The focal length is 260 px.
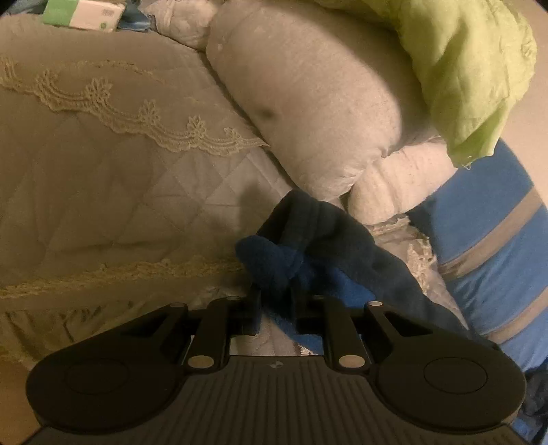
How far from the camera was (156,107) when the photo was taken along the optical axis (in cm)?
19.6

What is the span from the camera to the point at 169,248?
179mm

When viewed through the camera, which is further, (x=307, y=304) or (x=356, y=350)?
(x=307, y=304)

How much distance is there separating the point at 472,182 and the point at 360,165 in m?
0.371

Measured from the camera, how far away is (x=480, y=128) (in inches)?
5.90

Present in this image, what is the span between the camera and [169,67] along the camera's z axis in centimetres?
24.8

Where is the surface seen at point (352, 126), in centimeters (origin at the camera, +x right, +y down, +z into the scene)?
(7.2, -9.6, 21.8)

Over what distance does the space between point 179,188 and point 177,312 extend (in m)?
0.138

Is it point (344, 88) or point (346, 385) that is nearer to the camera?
point (346, 385)

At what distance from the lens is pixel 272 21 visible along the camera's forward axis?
227 mm

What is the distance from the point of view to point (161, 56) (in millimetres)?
253

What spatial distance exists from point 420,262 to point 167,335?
0.447m

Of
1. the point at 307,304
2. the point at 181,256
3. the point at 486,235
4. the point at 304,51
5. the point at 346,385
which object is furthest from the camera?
the point at 486,235

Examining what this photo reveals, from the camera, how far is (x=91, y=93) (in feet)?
0.461

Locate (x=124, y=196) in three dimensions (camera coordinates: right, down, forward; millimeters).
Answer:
(-106, -23, 157)

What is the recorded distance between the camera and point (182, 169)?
0.205 metres

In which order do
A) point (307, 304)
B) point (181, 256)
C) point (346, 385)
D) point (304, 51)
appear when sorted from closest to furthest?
point (346, 385) < point (307, 304) < point (181, 256) < point (304, 51)

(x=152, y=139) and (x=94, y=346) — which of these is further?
(x=152, y=139)

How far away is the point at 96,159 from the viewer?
0.141 m

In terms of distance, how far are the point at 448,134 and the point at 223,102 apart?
0.265m

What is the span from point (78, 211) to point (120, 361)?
0.400ft

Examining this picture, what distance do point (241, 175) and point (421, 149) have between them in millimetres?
277

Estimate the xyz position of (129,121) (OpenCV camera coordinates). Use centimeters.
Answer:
(-11.7, -8.6, 16.8)
